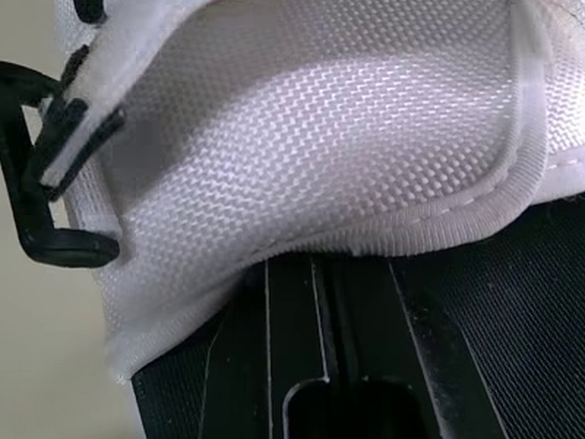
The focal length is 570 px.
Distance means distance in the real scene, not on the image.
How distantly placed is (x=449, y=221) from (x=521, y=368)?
0.025 metres

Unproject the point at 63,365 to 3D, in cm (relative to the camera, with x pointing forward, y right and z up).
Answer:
(11.9, -4.7, -3.0)

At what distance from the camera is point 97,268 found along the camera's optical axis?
84 mm

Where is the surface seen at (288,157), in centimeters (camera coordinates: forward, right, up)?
(7.3, 0.0, 0.8)

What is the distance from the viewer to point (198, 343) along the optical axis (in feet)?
0.274

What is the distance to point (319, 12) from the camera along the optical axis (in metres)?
0.077

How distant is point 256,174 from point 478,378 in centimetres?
3.5

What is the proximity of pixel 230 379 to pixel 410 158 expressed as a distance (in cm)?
3.5

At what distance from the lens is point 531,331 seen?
0.087 m

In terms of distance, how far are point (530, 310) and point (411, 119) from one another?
0.121ft

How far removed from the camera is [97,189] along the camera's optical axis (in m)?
0.080

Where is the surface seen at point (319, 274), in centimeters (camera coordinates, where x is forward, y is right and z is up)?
(7.4, 0.3, -0.7)

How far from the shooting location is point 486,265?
0.091 m

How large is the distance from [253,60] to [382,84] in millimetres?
17

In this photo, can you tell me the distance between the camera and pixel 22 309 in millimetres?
125

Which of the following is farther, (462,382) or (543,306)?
(543,306)

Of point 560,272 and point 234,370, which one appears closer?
point 234,370

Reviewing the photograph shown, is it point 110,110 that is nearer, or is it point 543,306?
point 110,110

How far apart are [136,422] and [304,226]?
6.2cm

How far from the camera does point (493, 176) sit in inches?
3.02

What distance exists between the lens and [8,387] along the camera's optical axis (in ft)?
0.385
